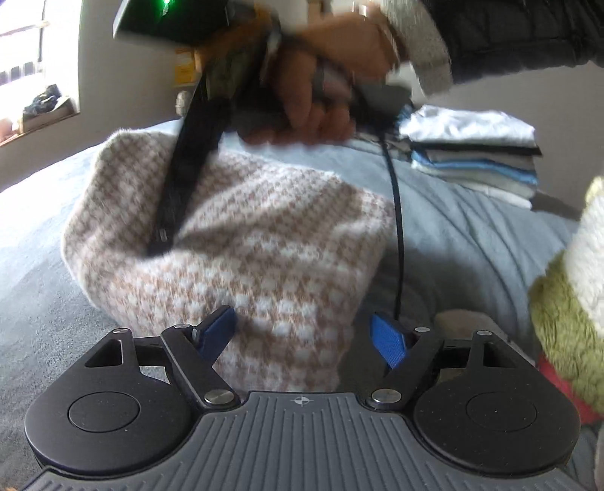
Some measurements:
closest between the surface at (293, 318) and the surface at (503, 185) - The surface at (293, 318).
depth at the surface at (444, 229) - 36.8 cm.
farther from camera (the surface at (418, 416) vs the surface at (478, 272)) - The surface at (478, 272).
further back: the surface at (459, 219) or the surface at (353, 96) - The surface at (459, 219).
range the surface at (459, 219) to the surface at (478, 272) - 12.3 cm.
